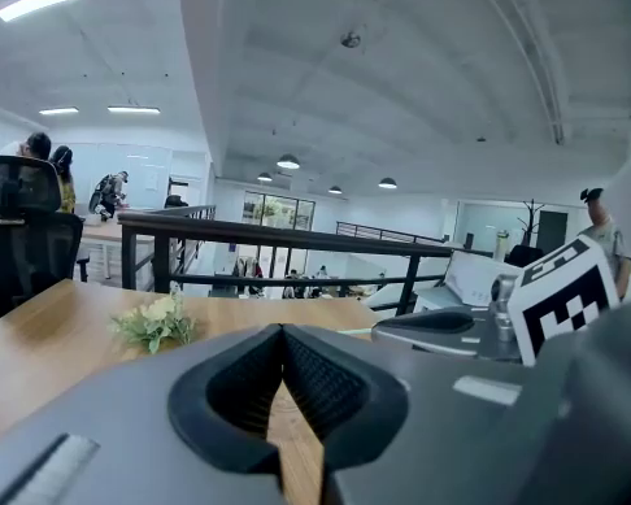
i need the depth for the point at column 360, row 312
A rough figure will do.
0.8 m
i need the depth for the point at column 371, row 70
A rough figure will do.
2.4 m
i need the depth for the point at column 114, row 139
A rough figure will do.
2.8 m
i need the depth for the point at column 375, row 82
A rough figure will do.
2.7 m
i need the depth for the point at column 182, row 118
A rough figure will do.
3.3 m
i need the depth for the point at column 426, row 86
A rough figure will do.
2.5 m
